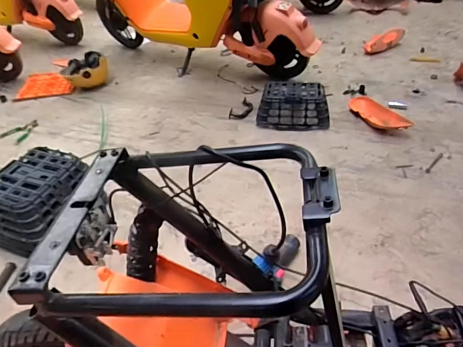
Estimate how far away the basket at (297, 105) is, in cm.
166.6
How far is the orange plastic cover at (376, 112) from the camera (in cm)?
163.2
